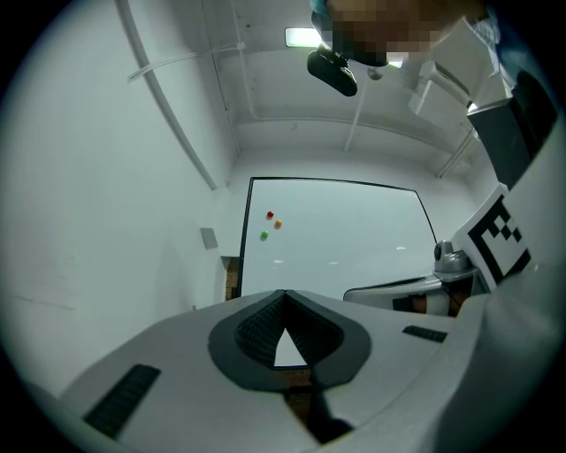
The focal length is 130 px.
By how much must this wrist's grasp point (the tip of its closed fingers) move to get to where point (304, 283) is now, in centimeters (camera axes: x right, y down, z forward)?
(7.3, 16.7, 37.8)

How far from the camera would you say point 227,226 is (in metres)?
1.330

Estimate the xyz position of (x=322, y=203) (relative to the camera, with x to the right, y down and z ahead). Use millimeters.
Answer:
(190, -112, 636)

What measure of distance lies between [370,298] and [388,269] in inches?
23.12

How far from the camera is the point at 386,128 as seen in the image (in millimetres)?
1429

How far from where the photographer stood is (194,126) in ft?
2.751

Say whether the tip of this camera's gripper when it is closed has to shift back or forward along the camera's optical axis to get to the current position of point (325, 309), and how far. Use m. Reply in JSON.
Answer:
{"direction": "back", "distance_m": 0.041}

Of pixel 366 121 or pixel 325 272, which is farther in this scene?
pixel 366 121

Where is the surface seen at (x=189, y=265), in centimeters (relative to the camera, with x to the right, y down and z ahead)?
(-75.5, 31.7, 92.4)

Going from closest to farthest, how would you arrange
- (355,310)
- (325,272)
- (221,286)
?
(355,310), (325,272), (221,286)

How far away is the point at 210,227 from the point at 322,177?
54.73 inches

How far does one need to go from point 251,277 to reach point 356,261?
44.3 centimetres

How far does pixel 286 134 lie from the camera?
5.508 feet

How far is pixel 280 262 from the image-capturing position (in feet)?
1.705

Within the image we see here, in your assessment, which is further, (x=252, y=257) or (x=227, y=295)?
(x=227, y=295)

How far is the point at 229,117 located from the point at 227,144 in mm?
372

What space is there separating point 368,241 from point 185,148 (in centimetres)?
141.9

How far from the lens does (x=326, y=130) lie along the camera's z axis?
1588 mm

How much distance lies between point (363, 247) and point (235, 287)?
570 mm

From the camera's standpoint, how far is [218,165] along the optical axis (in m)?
1.328

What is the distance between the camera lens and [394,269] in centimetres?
50.7

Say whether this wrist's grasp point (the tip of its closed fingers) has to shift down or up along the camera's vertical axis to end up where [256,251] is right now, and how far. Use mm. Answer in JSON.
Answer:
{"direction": "down", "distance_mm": 50}

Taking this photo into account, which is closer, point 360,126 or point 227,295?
point 227,295

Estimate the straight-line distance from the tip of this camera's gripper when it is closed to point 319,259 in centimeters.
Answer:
44.6

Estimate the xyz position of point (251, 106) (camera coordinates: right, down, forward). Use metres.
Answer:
(-0.394, -1.484, 1.296)

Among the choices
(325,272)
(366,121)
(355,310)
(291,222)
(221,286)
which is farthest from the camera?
(366,121)

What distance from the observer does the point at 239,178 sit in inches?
63.01
